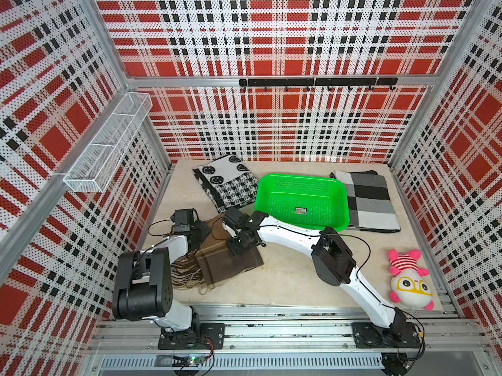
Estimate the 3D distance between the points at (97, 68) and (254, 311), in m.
0.972
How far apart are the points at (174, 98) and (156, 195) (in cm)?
47.8
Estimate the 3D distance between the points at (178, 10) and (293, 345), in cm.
110.9
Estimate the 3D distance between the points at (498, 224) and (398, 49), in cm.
65.5
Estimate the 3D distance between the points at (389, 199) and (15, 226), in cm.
122.8
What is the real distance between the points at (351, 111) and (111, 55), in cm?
94.7
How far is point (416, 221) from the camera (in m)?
1.079
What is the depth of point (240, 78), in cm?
90.3
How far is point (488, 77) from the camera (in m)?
0.731
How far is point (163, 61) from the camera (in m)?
0.864
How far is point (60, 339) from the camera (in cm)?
63.8
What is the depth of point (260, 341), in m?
0.739
